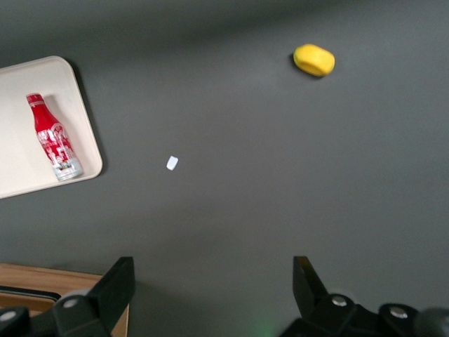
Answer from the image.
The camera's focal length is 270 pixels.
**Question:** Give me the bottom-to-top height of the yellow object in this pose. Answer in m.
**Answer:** About 0.041 metres.

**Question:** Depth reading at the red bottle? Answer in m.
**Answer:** About 0.568 metres.

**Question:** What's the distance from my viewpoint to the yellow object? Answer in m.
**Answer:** About 0.542 metres.

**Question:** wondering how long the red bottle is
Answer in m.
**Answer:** About 0.191 metres.

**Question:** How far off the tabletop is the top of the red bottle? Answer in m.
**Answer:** About 0.047 metres.

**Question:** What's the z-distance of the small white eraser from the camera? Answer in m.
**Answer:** About 0.620 metres.

